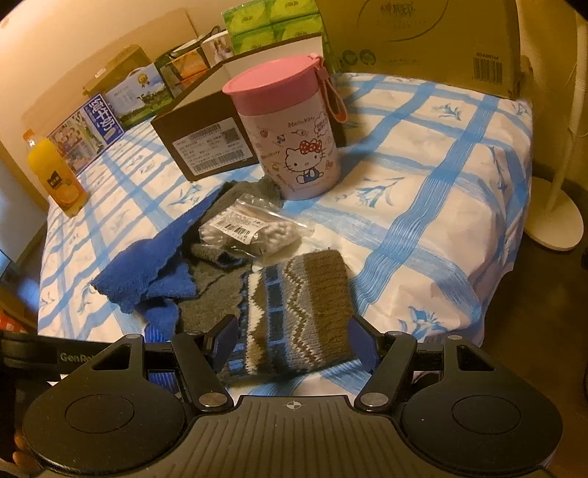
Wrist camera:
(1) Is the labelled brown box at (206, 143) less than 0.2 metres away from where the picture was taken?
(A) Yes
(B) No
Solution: (B)
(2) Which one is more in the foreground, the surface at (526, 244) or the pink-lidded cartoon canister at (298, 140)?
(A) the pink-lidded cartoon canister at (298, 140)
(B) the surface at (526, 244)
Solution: (A)
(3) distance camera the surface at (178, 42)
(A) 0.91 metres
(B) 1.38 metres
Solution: (B)
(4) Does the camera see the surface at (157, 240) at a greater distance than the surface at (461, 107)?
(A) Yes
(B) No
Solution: (B)
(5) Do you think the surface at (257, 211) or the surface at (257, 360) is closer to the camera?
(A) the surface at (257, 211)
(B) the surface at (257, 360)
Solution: (B)
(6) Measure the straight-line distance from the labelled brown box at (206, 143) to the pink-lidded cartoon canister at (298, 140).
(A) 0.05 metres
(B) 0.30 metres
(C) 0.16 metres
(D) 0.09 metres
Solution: (C)
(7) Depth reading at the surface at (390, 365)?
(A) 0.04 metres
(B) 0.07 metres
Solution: (B)
